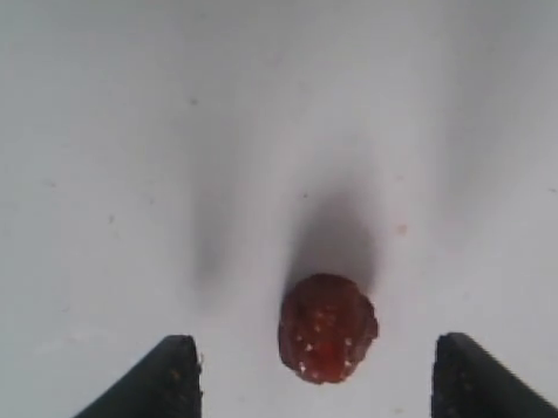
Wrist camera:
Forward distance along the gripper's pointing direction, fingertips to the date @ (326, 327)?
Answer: 0.6 cm
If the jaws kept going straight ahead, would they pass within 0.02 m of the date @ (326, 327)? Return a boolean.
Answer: true
